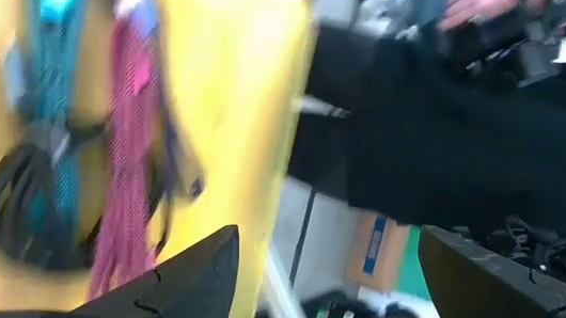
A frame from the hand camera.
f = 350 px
how much further forward from the gripper tips to the yellow bin at (236, 28)
(Unit: centimeters) 19.5
to reach the yellow bin at (236, 28) do the jaws go right? Answer yes or no. No.
Self-check: in my camera frame, up or down to aim at the yellow bin at (236, 28)? up
